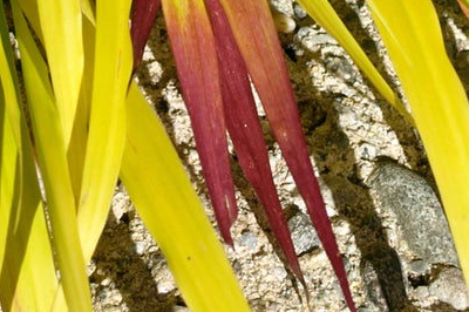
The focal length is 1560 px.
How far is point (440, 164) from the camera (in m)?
0.313
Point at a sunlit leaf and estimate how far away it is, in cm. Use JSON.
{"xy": [55, 182], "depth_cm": 29.9}
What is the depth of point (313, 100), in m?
0.416
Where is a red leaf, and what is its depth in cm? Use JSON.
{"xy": [247, 127], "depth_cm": 33.4}
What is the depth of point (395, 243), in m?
0.387
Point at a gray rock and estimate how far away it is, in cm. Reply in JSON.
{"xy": [415, 212], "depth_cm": 38.8}
